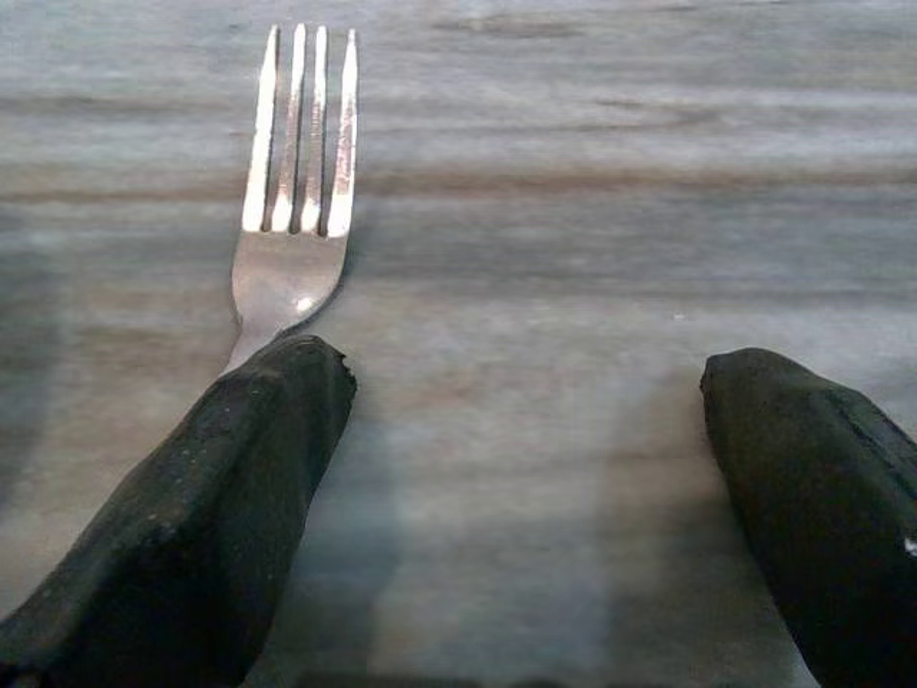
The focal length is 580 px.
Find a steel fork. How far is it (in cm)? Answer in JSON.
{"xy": [288, 264], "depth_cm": 11.1}
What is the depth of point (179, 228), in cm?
11.5
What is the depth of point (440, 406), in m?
0.096
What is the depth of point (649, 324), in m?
0.107
